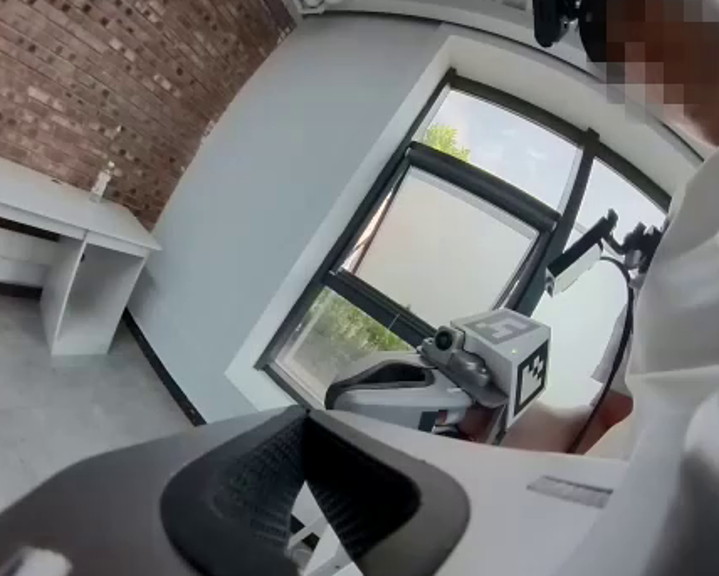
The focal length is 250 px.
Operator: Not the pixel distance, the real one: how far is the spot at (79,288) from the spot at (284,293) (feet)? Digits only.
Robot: 4.2
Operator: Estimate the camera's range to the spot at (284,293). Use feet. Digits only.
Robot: 4.1
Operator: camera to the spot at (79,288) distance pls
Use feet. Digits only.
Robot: 3.1
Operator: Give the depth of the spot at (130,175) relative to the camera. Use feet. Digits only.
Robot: 3.6
